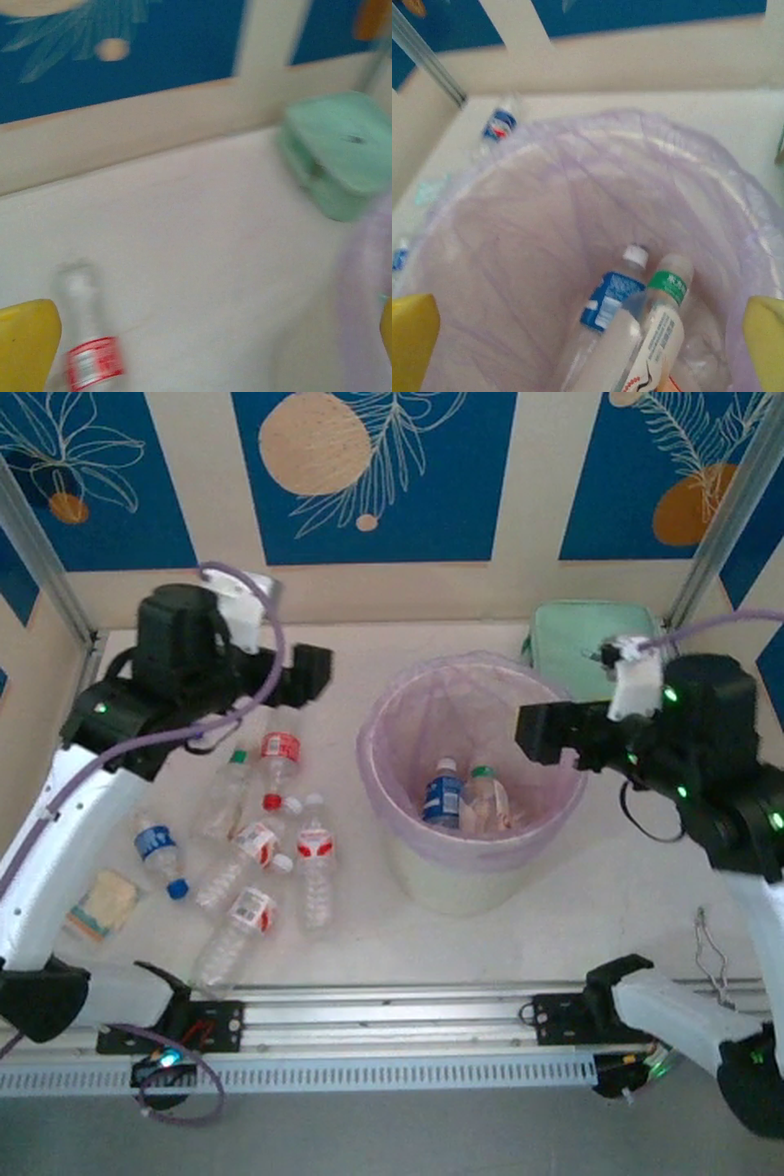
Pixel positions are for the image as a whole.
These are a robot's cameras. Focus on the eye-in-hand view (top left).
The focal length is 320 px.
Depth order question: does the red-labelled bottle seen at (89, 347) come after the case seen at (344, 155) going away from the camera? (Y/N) N
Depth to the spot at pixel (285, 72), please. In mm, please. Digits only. 667
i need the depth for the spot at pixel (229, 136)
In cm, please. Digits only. 70.9
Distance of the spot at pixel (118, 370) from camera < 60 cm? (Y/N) Y
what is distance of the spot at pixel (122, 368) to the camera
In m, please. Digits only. 0.418
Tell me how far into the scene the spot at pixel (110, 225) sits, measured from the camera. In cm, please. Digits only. 54.6
